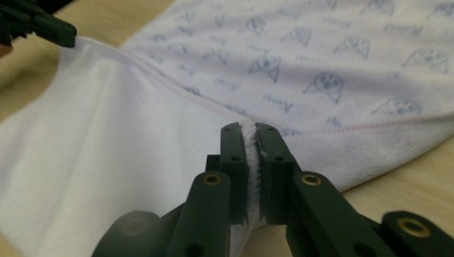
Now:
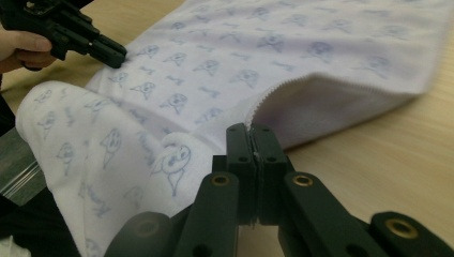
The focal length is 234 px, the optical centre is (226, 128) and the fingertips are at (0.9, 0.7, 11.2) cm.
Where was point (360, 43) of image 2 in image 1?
[381, 75]
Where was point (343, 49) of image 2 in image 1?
[358, 84]
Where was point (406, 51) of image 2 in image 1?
[443, 91]
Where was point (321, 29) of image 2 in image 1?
[330, 51]
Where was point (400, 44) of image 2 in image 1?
[438, 80]
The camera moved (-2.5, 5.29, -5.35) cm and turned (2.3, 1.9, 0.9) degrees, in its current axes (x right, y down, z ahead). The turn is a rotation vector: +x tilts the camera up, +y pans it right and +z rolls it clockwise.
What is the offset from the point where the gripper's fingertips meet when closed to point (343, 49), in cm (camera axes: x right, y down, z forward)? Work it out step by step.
Same point in image 1: (358, 84)
Lens distortion: small
With the camera's turn undone = (358, 84) rotated by (-2.3, -1.9, -0.9) degrees = (346, 92)
Parallax in y = 92 - 49 = 43 px
Pixels from centre = 92 - 128 = -36 px
Depth = (focal length · move down - pixels from centre · move ahead) / parallax = (234 · 5.29 - (-36) · (-5.35)) / 43 = (1237.86 - 192.6) / 43 = 1045.26 / 43 = 24.3 cm
Right of the camera = (x - centre x) · depth / focal length = (343 - 226) · 24.3 / 234 = 12.2 cm
Down from the camera = (y - centre y) · depth / focal length = (49 - 128) · 24.3 / 234 = -8.2 cm
From the fingertips = (right, down, depth) - fingertips = (12.2, -8.2, 24.3) - (0.9, 0.7, 11.2) = (11.3, -8.9, 13.1) cm
Between the fingers? no
